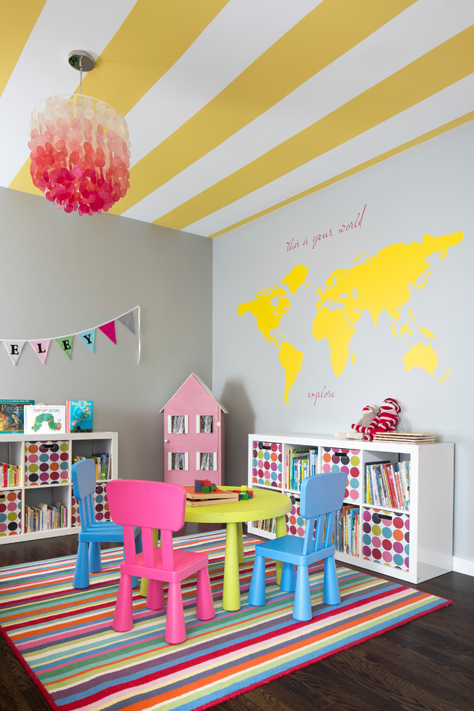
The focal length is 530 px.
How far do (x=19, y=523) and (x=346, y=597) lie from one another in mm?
2506

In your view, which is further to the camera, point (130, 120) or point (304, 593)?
point (130, 120)

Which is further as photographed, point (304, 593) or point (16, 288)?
point (16, 288)

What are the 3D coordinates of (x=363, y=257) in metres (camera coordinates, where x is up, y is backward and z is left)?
(0.75, -4.10, -0.97)

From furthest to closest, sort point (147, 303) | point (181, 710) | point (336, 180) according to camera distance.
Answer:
point (147, 303)
point (336, 180)
point (181, 710)

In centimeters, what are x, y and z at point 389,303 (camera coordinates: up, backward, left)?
(37, -387, -110)

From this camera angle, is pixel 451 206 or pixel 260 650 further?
pixel 451 206

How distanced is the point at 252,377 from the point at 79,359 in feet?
5.33

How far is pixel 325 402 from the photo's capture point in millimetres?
4382

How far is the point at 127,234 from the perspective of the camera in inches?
202

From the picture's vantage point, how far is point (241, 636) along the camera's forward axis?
2366mm

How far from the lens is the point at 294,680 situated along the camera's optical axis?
203 centimetres

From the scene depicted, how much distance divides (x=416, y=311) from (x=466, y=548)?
1559 millimetres

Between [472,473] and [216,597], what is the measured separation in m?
1.74

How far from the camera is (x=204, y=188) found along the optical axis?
14.7ft

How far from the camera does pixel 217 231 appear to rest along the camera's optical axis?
5581 millimetres

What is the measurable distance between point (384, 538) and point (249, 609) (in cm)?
108

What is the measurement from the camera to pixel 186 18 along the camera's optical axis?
99.7 inches

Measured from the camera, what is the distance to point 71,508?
4208 millimetres

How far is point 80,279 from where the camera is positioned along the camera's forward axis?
4.84 m

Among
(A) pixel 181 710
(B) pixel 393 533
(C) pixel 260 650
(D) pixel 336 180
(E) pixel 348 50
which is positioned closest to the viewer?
(A) pixel 181 710

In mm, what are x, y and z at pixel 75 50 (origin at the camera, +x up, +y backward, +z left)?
(1567, -2755, 829)

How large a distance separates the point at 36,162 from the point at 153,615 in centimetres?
223
